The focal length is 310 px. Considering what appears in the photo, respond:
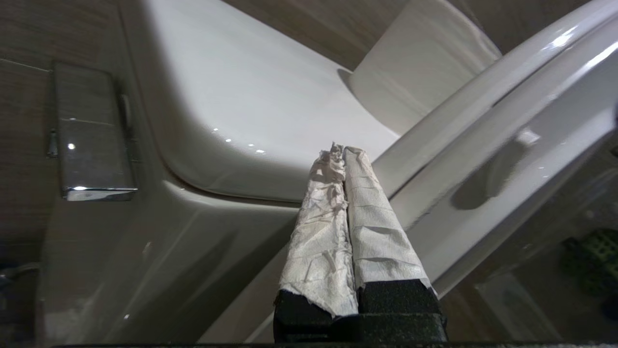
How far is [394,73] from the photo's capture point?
0.295 metres

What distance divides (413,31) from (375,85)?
0.186 feet

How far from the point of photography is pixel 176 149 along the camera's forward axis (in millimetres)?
142

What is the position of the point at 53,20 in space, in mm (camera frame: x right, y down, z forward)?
(-234, -144, 280)

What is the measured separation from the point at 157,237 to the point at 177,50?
10.0cm

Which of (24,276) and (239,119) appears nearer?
(239,119)

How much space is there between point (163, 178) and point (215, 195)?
0.026m

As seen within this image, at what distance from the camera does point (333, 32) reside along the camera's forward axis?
0.459 metres

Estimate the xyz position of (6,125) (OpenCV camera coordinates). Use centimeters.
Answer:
(-31.8, -5.5, 32.1)

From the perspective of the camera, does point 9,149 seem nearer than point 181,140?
No

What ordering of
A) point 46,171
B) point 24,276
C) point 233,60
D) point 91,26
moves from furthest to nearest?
point 24,276 → point 46,171 → point 91,26 → point 233,60

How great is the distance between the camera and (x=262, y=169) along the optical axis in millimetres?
161

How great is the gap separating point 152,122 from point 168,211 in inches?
1.81

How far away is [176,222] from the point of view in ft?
0.526

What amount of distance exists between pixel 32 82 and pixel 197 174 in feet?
0.951

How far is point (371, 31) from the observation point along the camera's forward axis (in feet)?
1.623

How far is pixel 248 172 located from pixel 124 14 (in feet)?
0.441

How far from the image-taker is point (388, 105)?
1.001ft

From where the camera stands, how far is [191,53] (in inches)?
6.58

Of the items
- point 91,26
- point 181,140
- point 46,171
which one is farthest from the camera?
point 46,171

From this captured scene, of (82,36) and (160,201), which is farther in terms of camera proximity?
(82,36)

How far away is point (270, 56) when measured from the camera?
24.6 cm

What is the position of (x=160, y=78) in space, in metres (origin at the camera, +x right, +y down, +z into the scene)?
(-0.074, -0.049, 0.153)
